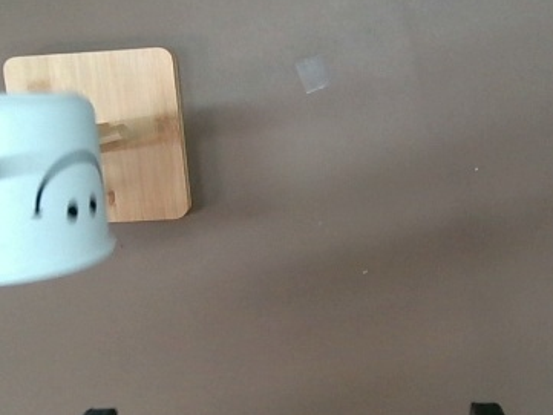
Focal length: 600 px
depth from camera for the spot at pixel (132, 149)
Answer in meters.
0.567 m

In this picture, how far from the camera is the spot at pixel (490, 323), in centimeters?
56.3 cm

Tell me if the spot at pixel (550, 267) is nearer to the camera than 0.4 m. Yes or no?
no

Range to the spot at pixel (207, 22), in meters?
0.542 m

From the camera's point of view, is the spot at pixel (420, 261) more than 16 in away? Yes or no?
yes

